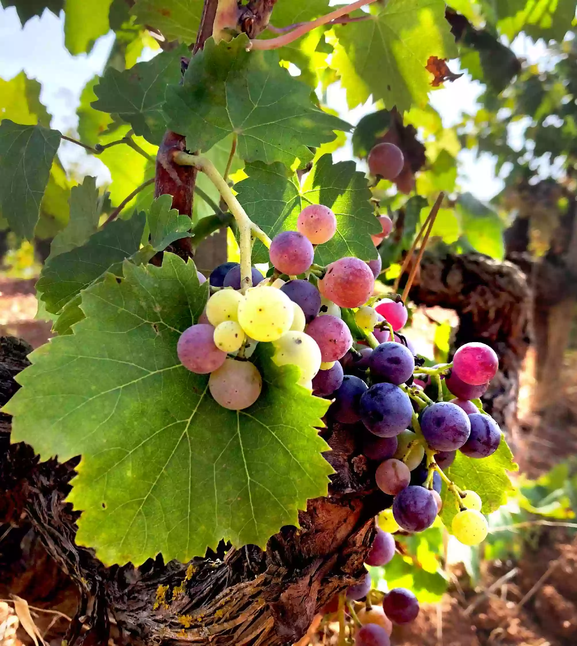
Q: For a two-finger grasp, how wide is the pink grape at (347,282)?
A: 1.5 centimeters
Q: To grasp the purple grape at (385,409), what opening width is needed?
A: 1.6 centimeters
Q: To grasp the vine stem at (234,208), what opening width is needed?
A: 0.4 centimeters
Q: Estimate depth: the large green leaf at (165,427).
A: 18.8 centimeters
